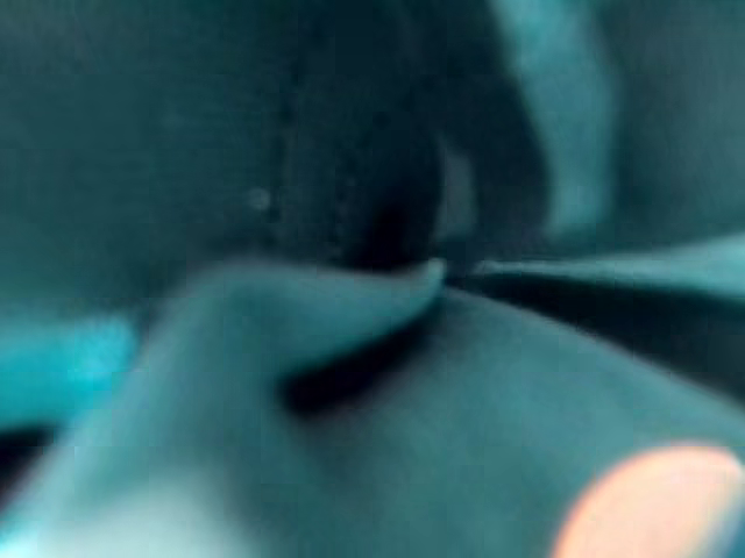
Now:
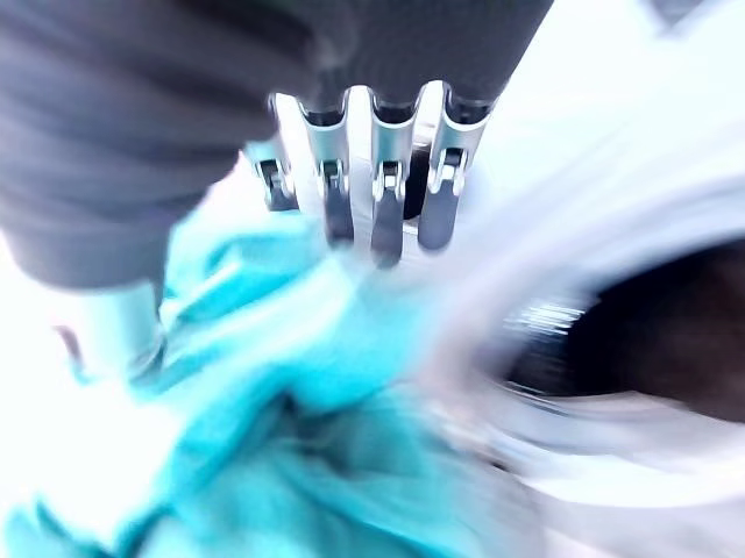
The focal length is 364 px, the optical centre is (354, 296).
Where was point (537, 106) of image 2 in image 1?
out of view
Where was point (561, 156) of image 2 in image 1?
out of view
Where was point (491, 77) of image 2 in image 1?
moved
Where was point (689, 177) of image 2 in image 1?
out of view
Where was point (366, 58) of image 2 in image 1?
moved
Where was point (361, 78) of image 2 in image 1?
moved
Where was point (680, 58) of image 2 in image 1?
out of view
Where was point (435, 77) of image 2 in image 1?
moved
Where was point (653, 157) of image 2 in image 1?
out of view
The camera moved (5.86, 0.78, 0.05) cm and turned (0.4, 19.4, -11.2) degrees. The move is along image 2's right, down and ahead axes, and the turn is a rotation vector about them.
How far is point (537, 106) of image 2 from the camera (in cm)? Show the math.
Same point in image 1: out of view, so can't triangulate
Depth ≈ 20.2 cm
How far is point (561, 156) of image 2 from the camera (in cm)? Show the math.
Same point in image 1: out of view, so can't triangulate
Depth ≈ 21.6 cm
